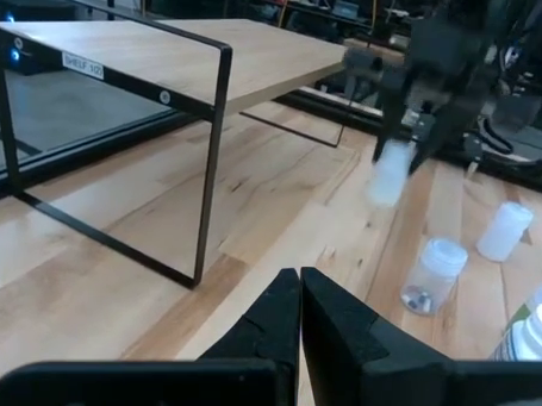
What's the depth of the white cap seen at <444, 255> in this frame?
Looks like 30.9 cm.
Could you tell me how far to the left or right the white cap seen at <444, 255> is from the fingers?
That's 13.6 cm right.
